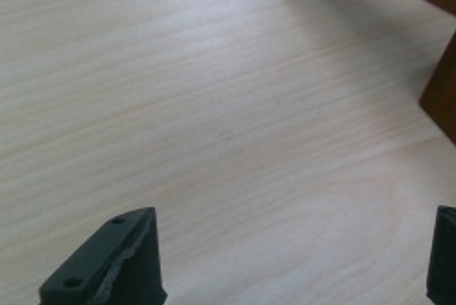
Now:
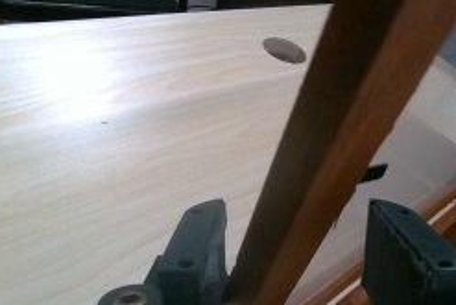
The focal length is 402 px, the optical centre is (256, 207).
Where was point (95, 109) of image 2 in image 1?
out of view
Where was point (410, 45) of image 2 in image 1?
on the gripper
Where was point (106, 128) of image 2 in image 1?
out of view
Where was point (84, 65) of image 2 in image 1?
out of view
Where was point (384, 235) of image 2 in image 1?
on the gripper
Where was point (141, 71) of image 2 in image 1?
out of view
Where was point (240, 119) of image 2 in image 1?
out of view
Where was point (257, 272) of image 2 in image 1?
on the gripper
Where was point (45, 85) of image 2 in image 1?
out of view
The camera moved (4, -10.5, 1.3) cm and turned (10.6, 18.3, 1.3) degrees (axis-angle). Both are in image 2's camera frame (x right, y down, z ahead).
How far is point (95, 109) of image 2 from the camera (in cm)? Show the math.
Same point in image 1: out of view, so can't triangulate
Estimated depth: about 28.6 cm
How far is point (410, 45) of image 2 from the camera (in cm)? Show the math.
Same point in image 1: it moves with the camera, so can't triangulate
Estimated depth: about 4.8 cm
